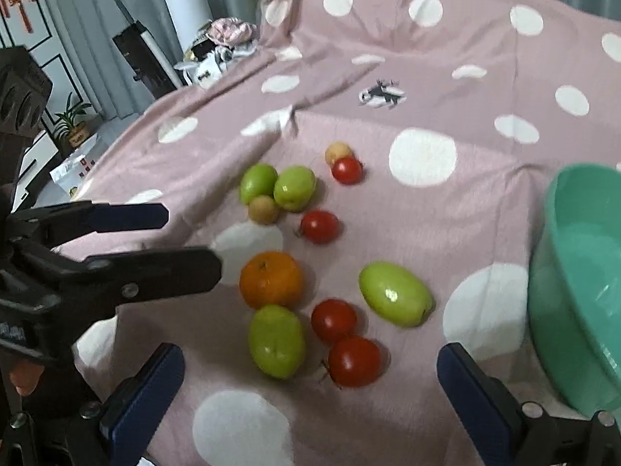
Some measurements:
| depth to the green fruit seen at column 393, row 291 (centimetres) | 18 |
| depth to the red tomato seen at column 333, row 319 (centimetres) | 19 |
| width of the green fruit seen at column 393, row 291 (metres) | 0.03 |
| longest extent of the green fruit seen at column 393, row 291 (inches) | 2 |
